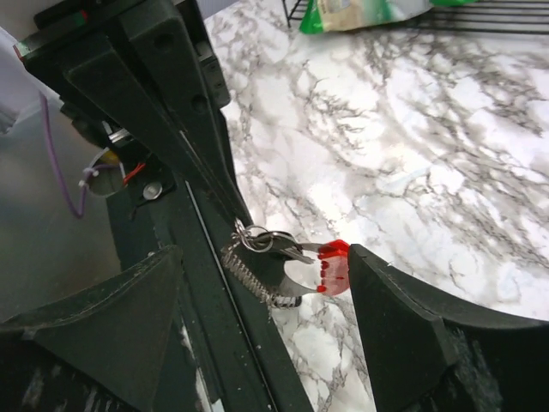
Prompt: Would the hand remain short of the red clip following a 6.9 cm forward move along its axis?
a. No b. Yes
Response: a

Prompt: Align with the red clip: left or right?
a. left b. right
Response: b

